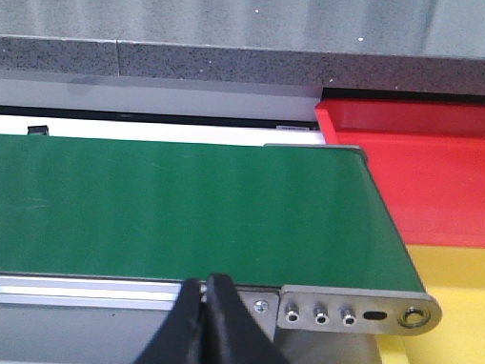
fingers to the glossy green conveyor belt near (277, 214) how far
181 millimeters

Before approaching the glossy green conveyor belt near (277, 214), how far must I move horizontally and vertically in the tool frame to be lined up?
right by 42 millimeters; down by 49 millimeters

